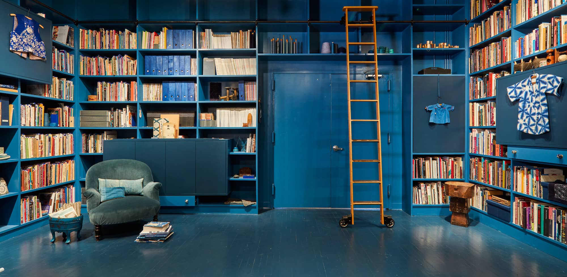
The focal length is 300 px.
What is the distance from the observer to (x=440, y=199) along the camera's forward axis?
14.9 feet

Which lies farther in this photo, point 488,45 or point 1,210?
point 488,45

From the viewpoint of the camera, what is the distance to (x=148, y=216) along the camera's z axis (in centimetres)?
360

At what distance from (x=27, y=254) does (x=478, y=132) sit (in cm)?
559

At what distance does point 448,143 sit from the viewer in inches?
175

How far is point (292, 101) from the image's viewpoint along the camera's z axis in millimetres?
4859

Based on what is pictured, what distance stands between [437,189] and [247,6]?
411 cm

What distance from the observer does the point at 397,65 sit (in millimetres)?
4809

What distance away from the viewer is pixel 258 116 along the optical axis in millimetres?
4652

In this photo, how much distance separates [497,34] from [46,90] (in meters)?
5.93

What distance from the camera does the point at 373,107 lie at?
4.80m

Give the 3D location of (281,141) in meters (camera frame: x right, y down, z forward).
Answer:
(-0.04, 0.06, 4.87)

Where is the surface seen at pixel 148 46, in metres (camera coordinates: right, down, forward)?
(-2.05, -1.40, 4.58)

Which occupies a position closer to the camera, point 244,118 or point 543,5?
point 543,5

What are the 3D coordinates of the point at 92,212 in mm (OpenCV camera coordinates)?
(-2136, 824, 3359)

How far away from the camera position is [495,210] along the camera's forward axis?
379cm

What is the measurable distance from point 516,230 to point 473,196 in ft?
1.99

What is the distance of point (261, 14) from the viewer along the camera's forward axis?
4.83 metres

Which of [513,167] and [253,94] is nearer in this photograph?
[513,167]

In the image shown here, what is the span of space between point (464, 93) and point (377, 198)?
2051mm

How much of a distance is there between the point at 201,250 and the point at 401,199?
10.7ft
